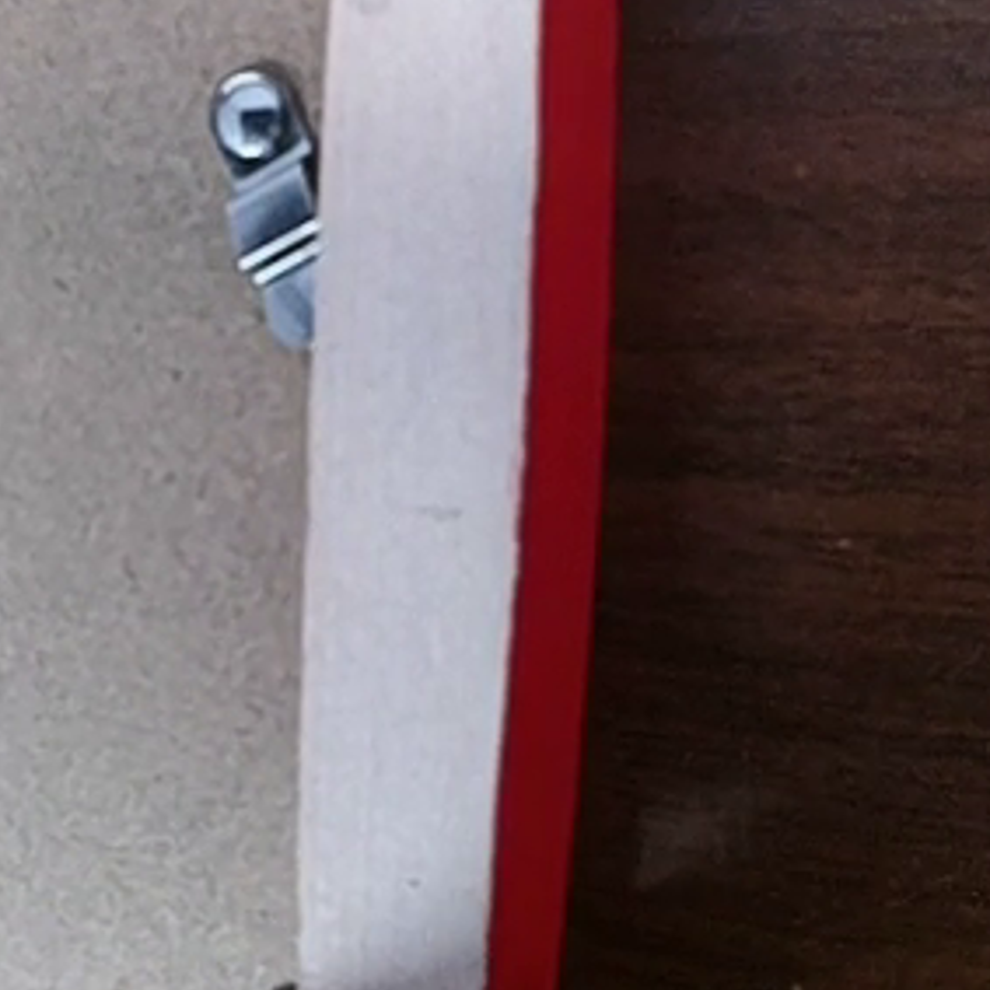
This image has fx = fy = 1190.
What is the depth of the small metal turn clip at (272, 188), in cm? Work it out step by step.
Physical size ≈ 2.4 cm
Endpoints: (252, 66), (300, 353)
Size in pixels = √((300 - 252)² + (353 - 66)²) = 291 px
Depth = focal length × physical size / size in pixels = 1190 × 2.4 / 291 = 9.8 cm
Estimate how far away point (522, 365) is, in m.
0.073
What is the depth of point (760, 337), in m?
0.085
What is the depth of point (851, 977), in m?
0.084
